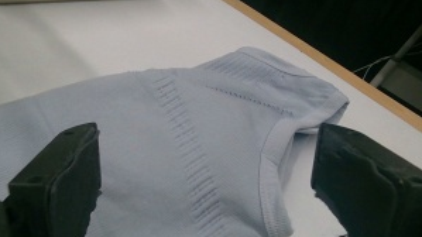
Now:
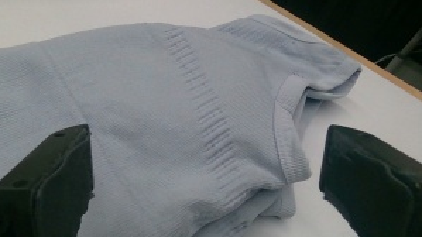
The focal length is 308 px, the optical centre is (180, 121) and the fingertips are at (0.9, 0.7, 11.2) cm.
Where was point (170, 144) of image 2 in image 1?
[159, 205]
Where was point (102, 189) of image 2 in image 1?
out of view
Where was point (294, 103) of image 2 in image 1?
[280, 152]
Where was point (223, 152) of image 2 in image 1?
[210, 211]
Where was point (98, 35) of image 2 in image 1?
[90, 88]
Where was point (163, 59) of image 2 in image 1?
[153, 112]
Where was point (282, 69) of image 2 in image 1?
[271, 106]
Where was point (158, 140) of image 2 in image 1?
[148, 201]
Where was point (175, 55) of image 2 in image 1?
[165, 107]
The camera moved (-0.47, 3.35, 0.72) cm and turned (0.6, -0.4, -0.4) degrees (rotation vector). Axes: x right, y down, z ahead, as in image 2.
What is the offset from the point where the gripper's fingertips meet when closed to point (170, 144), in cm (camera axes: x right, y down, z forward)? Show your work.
Same point in image 1: (159, 205)
Lens distortion: small
Without the rotation = (159, 205) rotated by (-0.6, 0.4, 0.4) degrees = (161, 208)
Parallax in y = 208 - 144 = 64 px
Pixels from centre = 208 - 121 = 87 px
Depth = (focal length · move down - pixels from centre · move ahead) / parallax = (308 · 3.35 - 87 · 0.72) / 64 = (1031.8 - 62.64) / 64 = 969.16 / 64 = 15.1 cm
Right of the camera = (x - centre x) · depth / focal length = (170 - 180) · 15.1 / 308 = -0.5 cm
Down from the camera = (y - centre y) · depth / focal length = (144 - 121) · 15.1 / 308 = 1.1 cm
Offset = (right, down, depth) - fingertips = (-0.5, 1.1, 15.1) - (0.9, 0.7, 11.2) = (-1.4, 0.4, 3.9) cm
Would closing now pinch that exact spot? no
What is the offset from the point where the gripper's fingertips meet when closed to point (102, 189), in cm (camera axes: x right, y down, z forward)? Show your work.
Same point in image 1: out of view, so can't triangulate
Depth by eye ≈ 13.1 cm
Right of the camera = (x - centre x) · depth / focal length = (102 - 180) · 13.1 / 308 = -3.3 cm
Down from the camera = (y - centre y) · depth / focal length = (189 - 121) · 13.1 / 308 = 2.9 cm
Offset = (right, down, depth) - fingertips = (-3.3, 2.9, 13.1) - (0.9, 0.7, 11.2) = (-4.2, 2.2, 1.9) cm
Would closing now pinch that exact spot? no
